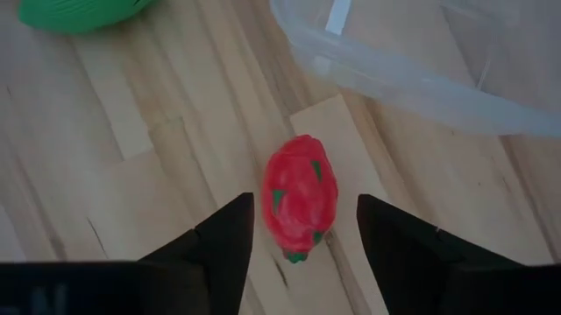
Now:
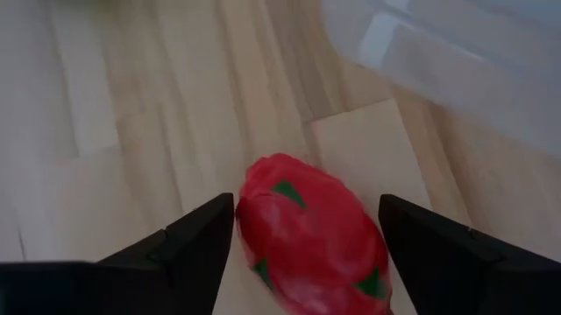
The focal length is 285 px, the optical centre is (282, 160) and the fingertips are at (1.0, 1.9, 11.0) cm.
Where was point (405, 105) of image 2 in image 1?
[348, 98]
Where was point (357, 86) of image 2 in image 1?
[315, 87]
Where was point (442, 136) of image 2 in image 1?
[374, 117]
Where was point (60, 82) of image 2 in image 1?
[95, 104]
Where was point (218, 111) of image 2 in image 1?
[223, 115]
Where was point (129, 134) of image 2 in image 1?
[160, 139]
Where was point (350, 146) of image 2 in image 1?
[316, 129]
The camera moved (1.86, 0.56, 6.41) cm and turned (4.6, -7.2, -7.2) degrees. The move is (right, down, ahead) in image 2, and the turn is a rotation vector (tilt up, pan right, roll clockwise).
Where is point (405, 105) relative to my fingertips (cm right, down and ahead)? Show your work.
In image 1: (348, 98)
Lens distortion: small
Corrected for the turn = (348, 98) rotated by (-4.6, 7.2, 7.2) degrees = (392, 131)
Parallax in y = 131 - 105 = 26 px
Pixels from centre = 131 - 160 = -29 px
Depth = (focal length · move down - pixels from centre · move ahead) / parallax = (285 · 0.56 - (-29) · 6.41) / 26 = (159.6 - (-185.89)) / 26 = 345.49 / 26 = 13.3 cm
Right of the camera = (x - centre x) · depth / focal length = (405 - 282) · 13.3 / 285 = 5.7 cm
Down from the camera = (y - centre y) · depth / focal length = (105 - 160) · 13.3 / 285 = -2.6 cm
From the fingertips = (right, down, depth) - fingertips = (5.7, -2.6, 13.3) - (1.0, 1.9, 11.0) = (4.7, -4.5, 2.3) cm
Between the fingers? no
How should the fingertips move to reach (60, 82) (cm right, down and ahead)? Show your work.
In image 1: (95, 104)
Lens distortion: small
Corrected for the turn = (95, 104) rotated by (-4.6, 7.2, 7.2) degrees = (151, 111)
Parallax in x = 151 - 60 = 91 px
Pixels from centre = 151 - 282 = -131 px
Depth = (focal length · move right - pixels from centre · move ahead) / parallax = (285 · 1.86 - (-131) · 6.41) / 91 = (530.1 - (-839.71)) / 91 = 1369.81 / 91 = 15.1 cm
Right of the camera ≈ -12.0 cm
Down from the camera ≈ -4.2 cm
From the fingertips = (right, down, depth) - fingertips = (-12.0, -4.2, 15.1) - (1.0, 1.9, 11.0) = (-13.0, -6.1, 4.1) cm
Between the fingers? no
